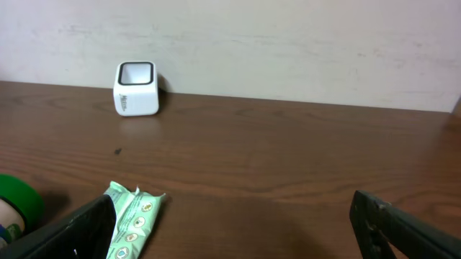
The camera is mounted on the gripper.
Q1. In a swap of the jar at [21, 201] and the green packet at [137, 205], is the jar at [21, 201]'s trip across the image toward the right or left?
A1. right

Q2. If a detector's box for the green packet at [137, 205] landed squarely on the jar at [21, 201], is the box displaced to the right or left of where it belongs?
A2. left

